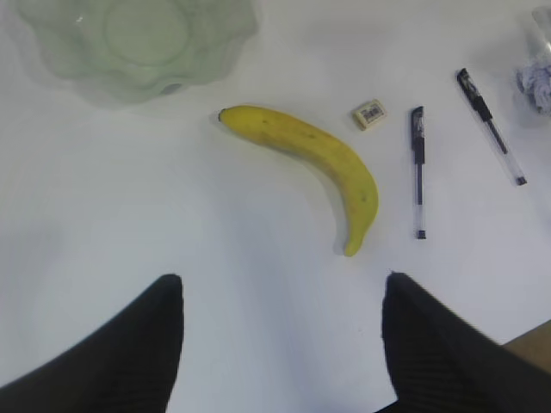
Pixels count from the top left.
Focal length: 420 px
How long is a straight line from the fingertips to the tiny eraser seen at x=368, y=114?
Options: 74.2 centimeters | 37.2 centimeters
37.2 centimeters
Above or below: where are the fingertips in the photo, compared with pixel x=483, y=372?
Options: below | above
above
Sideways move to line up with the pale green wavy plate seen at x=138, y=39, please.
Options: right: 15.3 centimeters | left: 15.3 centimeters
left: 15.3 centimeters
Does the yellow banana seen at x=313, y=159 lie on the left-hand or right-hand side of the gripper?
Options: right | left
right
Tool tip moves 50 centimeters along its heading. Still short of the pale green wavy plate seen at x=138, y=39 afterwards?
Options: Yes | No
No
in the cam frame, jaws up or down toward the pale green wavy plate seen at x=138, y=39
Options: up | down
up
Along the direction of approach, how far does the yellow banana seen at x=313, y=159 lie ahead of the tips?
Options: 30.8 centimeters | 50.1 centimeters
30.8 centimeters
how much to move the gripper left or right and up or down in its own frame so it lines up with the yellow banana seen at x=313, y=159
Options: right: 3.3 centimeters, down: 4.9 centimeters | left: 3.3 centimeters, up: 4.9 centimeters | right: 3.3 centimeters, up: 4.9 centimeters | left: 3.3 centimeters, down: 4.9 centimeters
right: 3.3 centimeters, down: 4.9 centimeters
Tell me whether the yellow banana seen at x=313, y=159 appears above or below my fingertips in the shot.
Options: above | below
above
